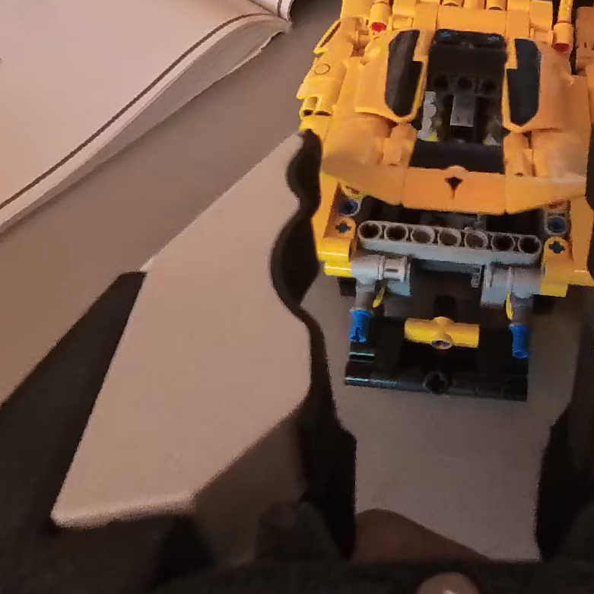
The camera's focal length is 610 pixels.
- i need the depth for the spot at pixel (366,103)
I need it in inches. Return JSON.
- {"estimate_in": 6.9}
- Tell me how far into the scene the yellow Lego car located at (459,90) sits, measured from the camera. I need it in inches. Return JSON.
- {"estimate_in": 7.3}
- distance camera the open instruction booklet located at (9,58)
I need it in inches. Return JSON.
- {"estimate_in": 11.7}
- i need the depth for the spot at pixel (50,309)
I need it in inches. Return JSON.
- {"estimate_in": 9.6}
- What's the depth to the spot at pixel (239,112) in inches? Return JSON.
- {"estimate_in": 10.9}
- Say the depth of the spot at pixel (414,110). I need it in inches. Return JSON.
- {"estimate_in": 6.7}
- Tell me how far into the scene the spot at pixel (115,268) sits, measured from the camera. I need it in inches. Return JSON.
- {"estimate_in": 9.7}
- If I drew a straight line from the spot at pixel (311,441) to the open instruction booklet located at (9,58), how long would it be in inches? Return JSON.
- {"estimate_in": 11.1}
